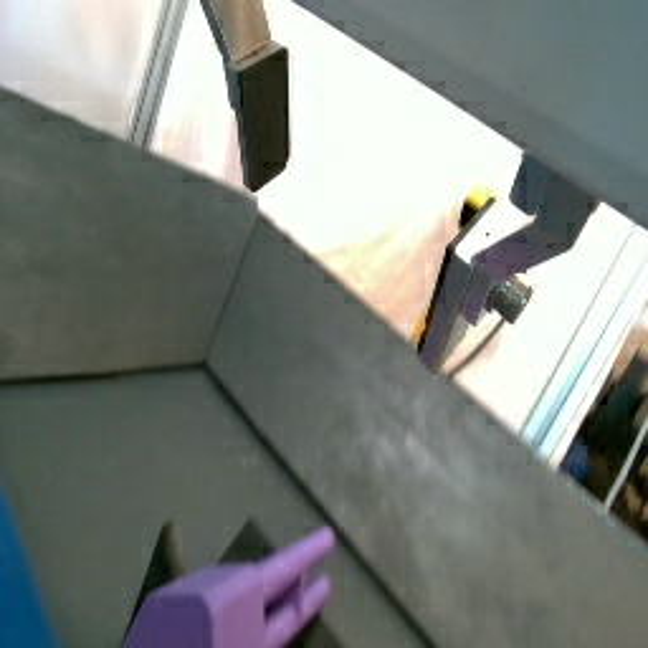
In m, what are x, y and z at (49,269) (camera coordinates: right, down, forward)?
(-0.257, -0.041, 0.377)

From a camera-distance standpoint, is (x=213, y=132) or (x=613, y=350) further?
(x=213, y=132)

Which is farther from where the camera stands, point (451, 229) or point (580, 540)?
point (451, 229)

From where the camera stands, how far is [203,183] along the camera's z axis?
559 mm

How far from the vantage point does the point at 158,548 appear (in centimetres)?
23.3

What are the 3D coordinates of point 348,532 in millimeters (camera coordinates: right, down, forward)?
(34, 164, 419)

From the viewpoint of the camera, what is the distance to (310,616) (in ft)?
0.866

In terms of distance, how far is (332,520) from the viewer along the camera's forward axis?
16.90 inches

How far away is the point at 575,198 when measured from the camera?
85 mm

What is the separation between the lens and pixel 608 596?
1.260 feet

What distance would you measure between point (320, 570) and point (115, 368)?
26.5 cm

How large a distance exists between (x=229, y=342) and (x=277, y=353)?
68mm

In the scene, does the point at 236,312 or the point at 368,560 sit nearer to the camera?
the point at 368,560

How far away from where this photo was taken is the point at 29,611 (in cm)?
18.9

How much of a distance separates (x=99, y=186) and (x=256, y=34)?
37.3cm

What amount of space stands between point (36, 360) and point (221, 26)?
1.120ft

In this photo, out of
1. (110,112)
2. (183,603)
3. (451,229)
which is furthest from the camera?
(110,112)

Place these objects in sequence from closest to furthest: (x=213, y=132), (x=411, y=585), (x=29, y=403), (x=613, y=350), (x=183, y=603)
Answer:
1. (x=183, y=603)
2. (x=29, y=403)
3. (x=411, y=585)
4. (x=613, y=350)
5. (x=213, y=132)

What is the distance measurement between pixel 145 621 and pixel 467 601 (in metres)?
0.323

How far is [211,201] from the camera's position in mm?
566

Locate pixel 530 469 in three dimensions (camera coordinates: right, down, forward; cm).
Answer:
(24.2, 12.1, 44.4)

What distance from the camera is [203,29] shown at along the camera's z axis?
0.864 metres

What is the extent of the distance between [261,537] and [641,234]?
496 millimetres
